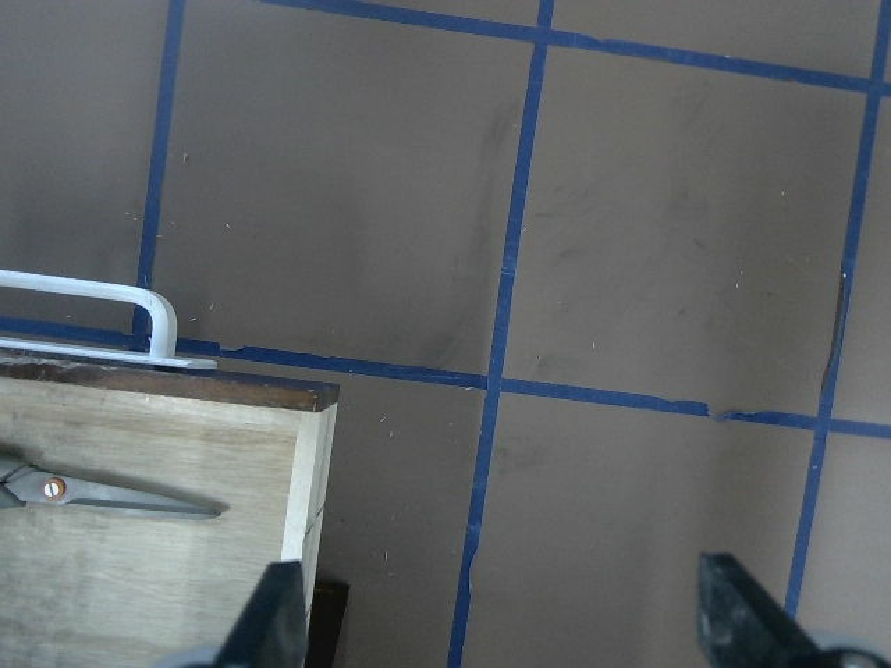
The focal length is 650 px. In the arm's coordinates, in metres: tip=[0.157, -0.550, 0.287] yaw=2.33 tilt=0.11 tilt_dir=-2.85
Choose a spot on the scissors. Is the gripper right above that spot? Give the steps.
Scissors: pixel (25, 483)
Where the gripper would land: (448, 418)
Error right in the picture ≈ -0.213 m
Error up in the picture ≈ -0.010 m
Picture right, in the arm's axes = (cos(yaw), sin(yaw)) = (cos(2.33), sin(2.33)) = (-0.688, 0.725)
Picture up, in the arm's axes = (-sin(yaw), cos(yaw)) = (-0.725, -0.688)
Move = error right · picture right + error up · picture up = -0.213 · (-0.688, 0.725) + (-0.010) · (-0.725, -0.688) = (0.154, -0.148) m
Target = tip + move = (0.157, -0.550) + (0.154, -0.148) = (0.311, -0.698) m
Distance to move = √(0.154² + (-0.148)²) = 0.214 m
Lined up (within 0.02 m)? 0.214 ≥ 0.02, so no
